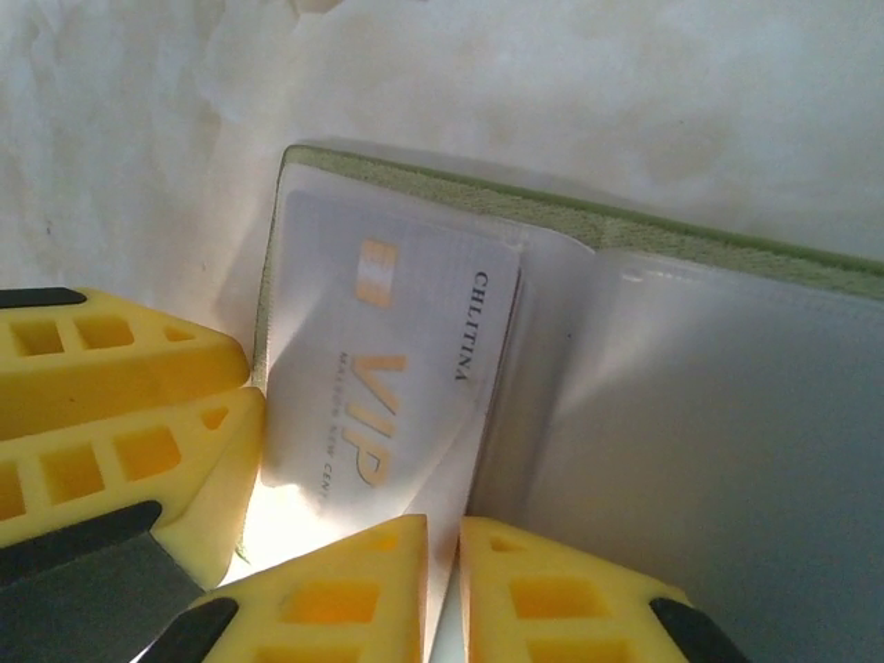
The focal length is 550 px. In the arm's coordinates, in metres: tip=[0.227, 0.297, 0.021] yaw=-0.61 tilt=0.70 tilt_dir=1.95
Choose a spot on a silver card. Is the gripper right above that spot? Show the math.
Silver card: at (375, 401)
Going straight down, the gripper lands at: (455, 536)
Error right in the image ~ -0.017 m
Error up in the image ~ 0.022 m
Image right, in the arm's axes = (cos(yaw), sin(yaw)) = (cos(-0.61), sin(-0.61)) = (0.820, -0.573)
Image up, in the arm's axes = (-sin(yaw), cos(yaw)) = (0.573, 0.820)
Move = error right * image right + error up * image up = -0.017 * (0.820, -0.573) + 0.022 * (0.573, 0.820) = (-0.001, 0.028) m
Target = tip + move = (0.227, 0.297) + (-0.001, 0.028) = (0.226, 0.325) m
Length of the move = sqrt((-0.001)**2 + 0.028**2) = 0.028 m
Lined up (within 0.02 m)? 0.028 >= 0.02, so no
